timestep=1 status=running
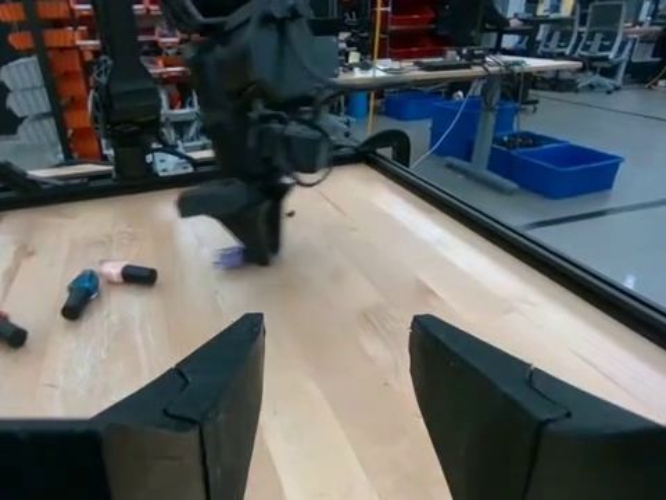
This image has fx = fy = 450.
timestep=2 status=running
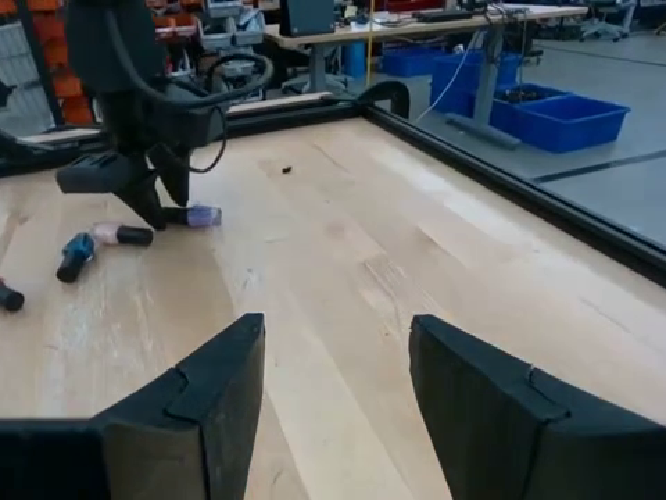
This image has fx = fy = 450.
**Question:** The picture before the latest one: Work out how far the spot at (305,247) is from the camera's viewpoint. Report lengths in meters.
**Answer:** 0.485 m

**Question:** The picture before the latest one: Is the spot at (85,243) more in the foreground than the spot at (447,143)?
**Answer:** Yes

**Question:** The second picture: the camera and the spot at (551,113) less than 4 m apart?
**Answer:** Yes

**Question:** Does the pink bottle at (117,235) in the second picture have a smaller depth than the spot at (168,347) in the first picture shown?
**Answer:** No

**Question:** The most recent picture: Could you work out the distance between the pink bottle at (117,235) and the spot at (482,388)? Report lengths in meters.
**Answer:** 0.400 m

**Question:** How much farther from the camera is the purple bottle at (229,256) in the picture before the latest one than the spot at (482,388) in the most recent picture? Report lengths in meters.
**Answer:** 0.381 m

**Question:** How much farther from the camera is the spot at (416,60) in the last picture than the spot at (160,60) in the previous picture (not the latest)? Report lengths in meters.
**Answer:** 1.671 m

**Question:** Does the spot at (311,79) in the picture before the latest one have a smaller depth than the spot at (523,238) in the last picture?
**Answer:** Yes

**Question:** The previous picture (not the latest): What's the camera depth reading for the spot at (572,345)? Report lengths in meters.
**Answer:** 0.355 m

